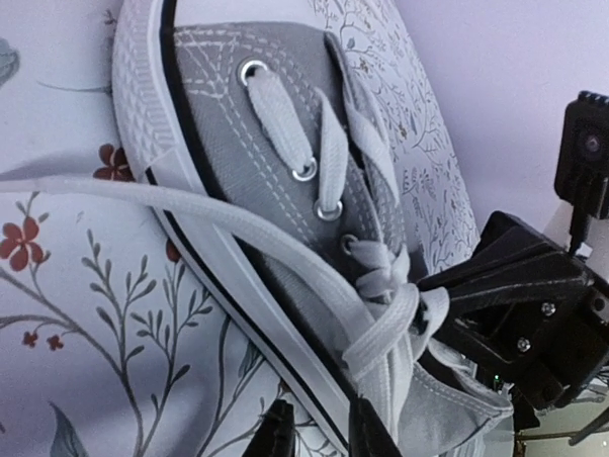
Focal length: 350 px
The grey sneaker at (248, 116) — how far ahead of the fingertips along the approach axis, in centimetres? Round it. 3
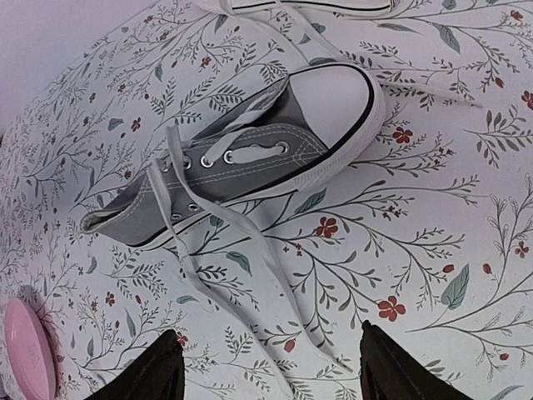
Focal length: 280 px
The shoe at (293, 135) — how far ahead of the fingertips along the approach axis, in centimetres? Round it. 11
